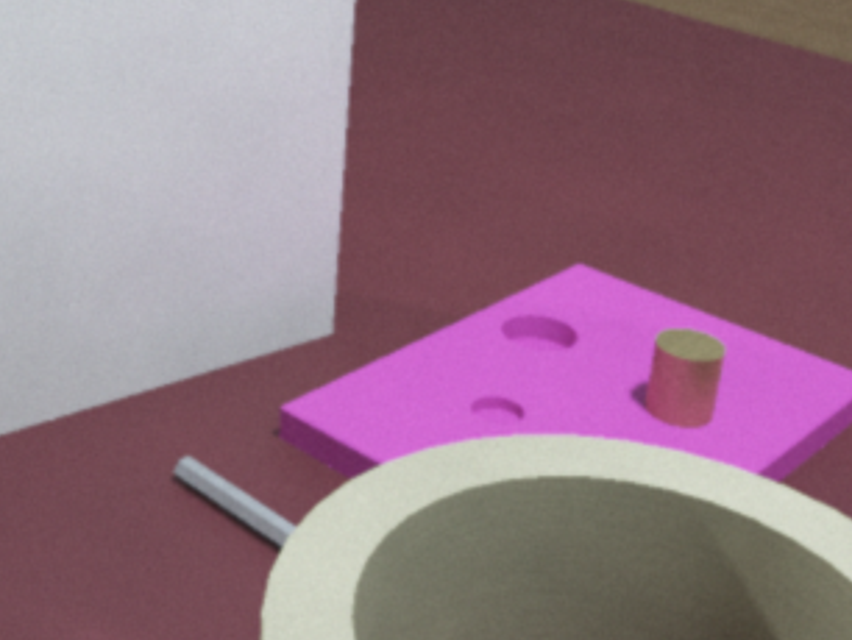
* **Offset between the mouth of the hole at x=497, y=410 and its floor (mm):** 3
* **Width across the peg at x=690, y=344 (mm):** 16
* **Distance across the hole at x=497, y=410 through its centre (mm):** 12
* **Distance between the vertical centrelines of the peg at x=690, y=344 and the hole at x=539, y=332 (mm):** 45
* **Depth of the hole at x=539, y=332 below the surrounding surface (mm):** 7
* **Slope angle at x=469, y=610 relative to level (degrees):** 90
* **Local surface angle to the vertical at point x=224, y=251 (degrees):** 0
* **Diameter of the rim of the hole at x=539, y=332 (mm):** 20
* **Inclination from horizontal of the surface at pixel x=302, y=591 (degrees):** 0
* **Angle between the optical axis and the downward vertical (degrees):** 63
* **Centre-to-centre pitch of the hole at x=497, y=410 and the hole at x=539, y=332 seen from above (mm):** 43
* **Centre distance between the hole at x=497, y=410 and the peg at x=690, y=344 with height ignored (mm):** 43
